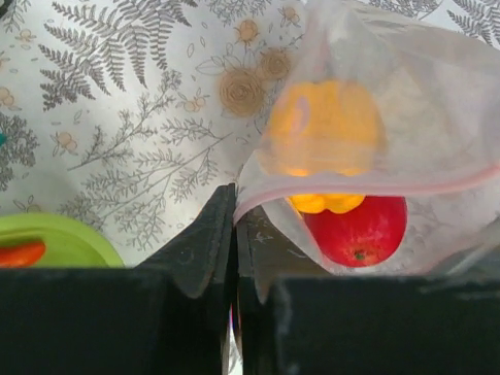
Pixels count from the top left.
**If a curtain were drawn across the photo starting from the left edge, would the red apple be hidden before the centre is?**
no

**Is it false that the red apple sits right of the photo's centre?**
no

